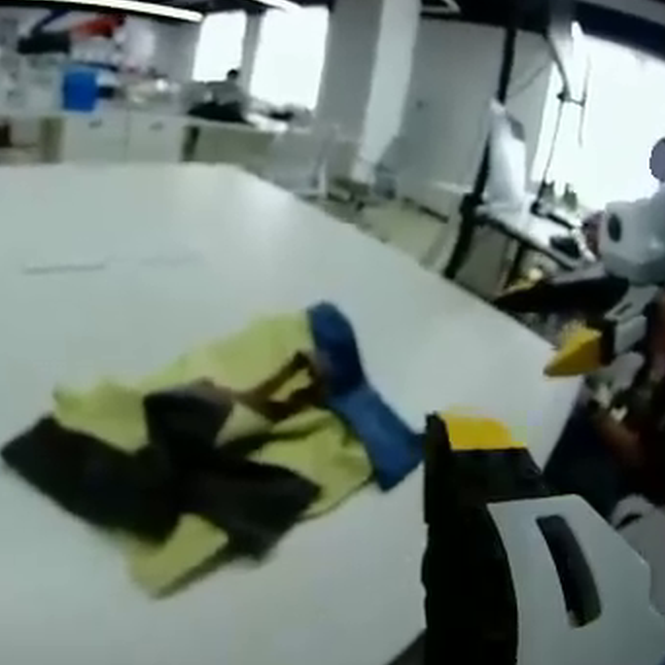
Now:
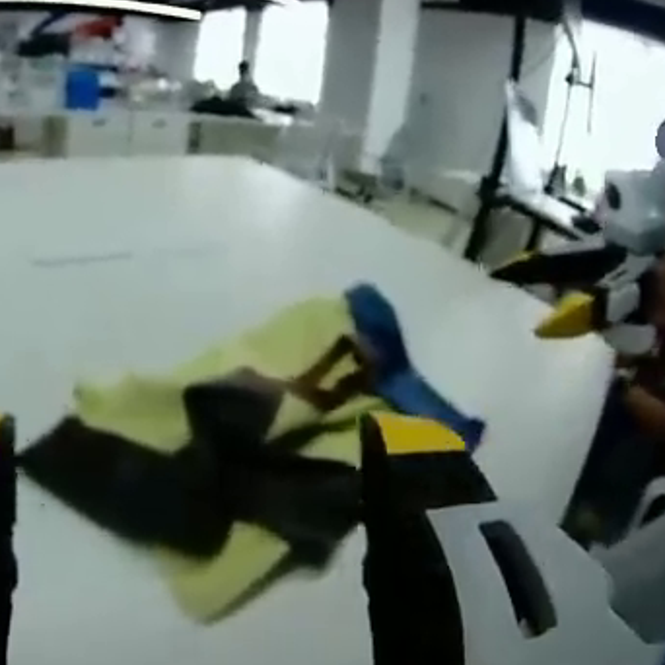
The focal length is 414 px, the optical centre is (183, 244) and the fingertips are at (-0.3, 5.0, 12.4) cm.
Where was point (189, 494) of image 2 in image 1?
[141, 491]
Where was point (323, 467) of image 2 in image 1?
[270, 471]
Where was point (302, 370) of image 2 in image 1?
[256, 383]
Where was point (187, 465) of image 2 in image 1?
[145, 465]
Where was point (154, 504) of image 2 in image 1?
[116, 496]
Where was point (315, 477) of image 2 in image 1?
[262, 480]
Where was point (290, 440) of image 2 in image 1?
[240, 446]
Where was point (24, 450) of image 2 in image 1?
[4, 445]
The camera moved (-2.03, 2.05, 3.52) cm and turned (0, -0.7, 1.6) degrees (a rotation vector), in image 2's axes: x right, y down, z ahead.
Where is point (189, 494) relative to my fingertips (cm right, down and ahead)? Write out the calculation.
Match in image 1: (141, 491)
Lens distortion: too large to triangulate
Depth ≈ 20.2 cm
Right of the camera ≈ 0.3 cm
Down from the camera ≈ 14.0 cm
Offset = (right, down, depth) − fingertips = (0.3, 14.0, 20.2) − (-0.3, 5.0, 12.4) = (0.6, 9.0, 7.8) cm
Between the fingers? no
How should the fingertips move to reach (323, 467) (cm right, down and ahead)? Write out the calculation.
Match in image 1: (270, 471)
Lens distortion: too large to triangulate
Depth ≈ 23.2 cm
Right of the camera ≈ 9.2 cm
Down from the camera ≈ 14.7 cm
Offset = (right, down, depth) − fingertips = (9.2, 14.7, 23.2) − (-0.3, 5.0, 12.4) = (9.5, 9.7, 10.8) cm
Between the fingers? no
